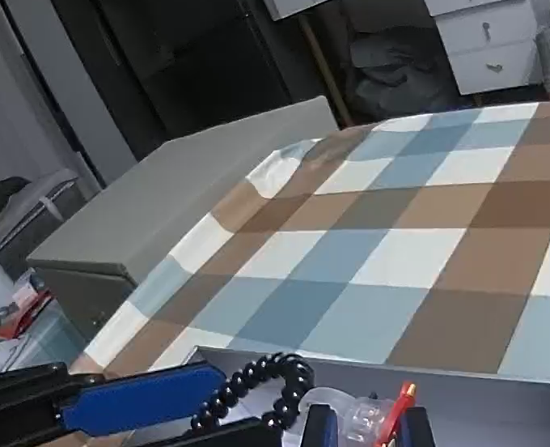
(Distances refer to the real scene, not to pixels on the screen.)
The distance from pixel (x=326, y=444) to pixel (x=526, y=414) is 78 mm.
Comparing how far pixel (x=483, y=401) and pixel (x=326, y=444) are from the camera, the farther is pixel (x=483, y=401).
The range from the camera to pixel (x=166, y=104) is 2530 mm.
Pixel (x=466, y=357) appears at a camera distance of 226 mm.
